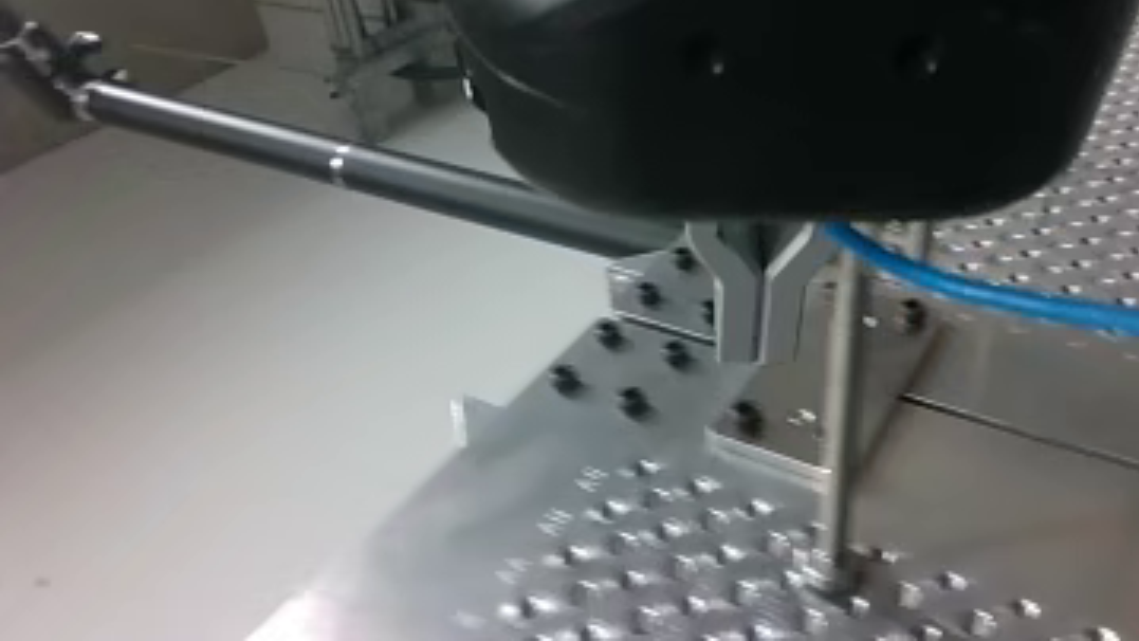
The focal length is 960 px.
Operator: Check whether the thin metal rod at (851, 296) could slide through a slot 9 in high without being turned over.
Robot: Yep
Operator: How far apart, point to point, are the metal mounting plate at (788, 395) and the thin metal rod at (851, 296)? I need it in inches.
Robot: It comes to 4.4 in.
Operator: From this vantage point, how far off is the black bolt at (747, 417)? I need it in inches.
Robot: Looks like 12.6 in.
